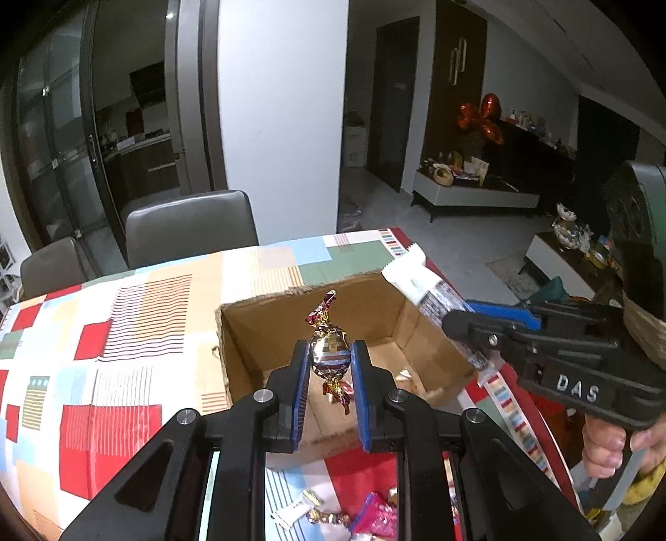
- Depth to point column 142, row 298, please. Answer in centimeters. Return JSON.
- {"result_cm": 43.3}
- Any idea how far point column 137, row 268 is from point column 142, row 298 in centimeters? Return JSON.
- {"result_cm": 18.0}
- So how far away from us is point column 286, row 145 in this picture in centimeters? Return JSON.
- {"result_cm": 111.3}
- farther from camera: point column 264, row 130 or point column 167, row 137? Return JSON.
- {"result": "point column 167, row 137"}
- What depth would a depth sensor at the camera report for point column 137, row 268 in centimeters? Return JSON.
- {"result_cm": 54.4}
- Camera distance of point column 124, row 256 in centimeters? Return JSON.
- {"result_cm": 125.1}
